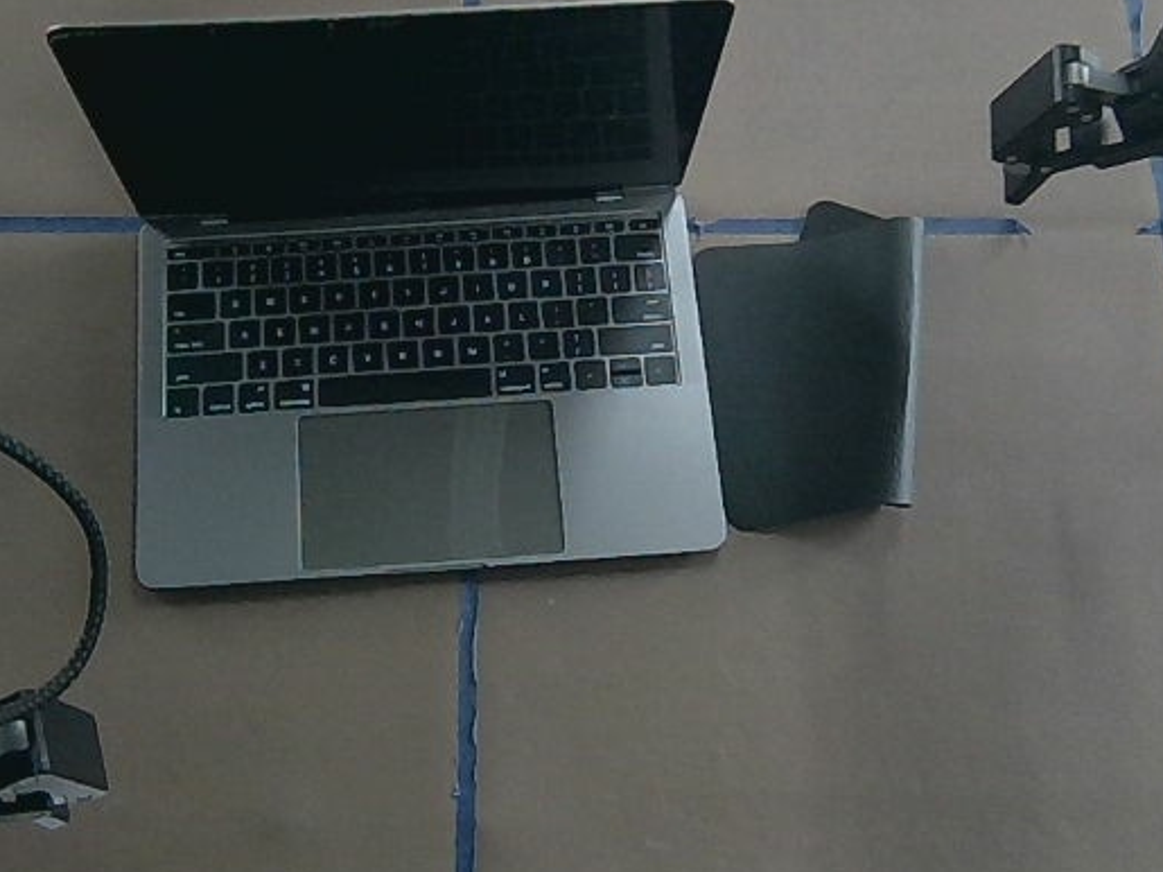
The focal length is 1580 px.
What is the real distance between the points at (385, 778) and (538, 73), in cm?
40.1
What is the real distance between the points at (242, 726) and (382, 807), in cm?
8.2
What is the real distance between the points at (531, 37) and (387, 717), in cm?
39.7
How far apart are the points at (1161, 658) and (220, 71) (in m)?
0.602
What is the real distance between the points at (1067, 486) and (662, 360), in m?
0.227
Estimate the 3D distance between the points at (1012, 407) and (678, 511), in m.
0.196
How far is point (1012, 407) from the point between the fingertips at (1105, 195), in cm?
15.7
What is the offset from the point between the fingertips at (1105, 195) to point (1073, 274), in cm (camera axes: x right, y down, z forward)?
4.0, 2.3, 15.3
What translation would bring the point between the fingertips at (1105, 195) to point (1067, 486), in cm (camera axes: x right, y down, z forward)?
2.1, 14.1, 11.0
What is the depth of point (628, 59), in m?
0.907
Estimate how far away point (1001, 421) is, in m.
0.858
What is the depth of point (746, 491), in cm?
84.0
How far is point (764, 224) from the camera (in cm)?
90.0
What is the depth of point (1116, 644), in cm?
81.7
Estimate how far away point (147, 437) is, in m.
0.848
